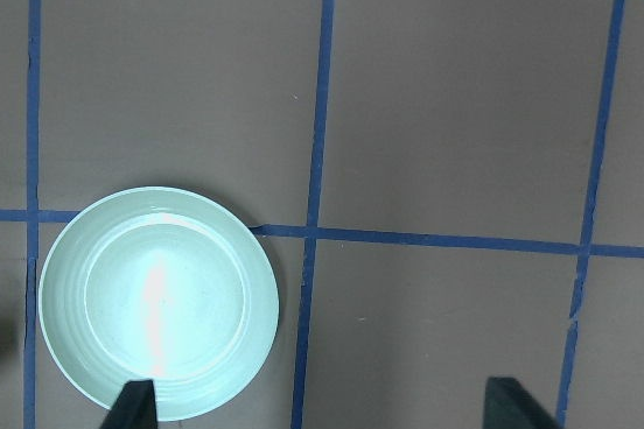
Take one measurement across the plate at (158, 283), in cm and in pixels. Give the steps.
Actual size: about 19.9 cm
Edges: (42, 275), (275, 329)
Size in pixels = sqrt((275 - 42)^2 + (329 - 275)^2) = 239 px
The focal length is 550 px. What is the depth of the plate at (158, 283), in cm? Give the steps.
Depth = focal length * actual size / size in pixels = 550 * 19.9 / 239 = 45.8 cm
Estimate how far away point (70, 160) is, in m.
0.463
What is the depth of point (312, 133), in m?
0.462
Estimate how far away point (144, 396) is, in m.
0.133
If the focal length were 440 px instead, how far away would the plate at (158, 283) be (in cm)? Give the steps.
Depth = focal length * actual size / size in pixels = 440 * 19.9 / 239 = 36.6 cm
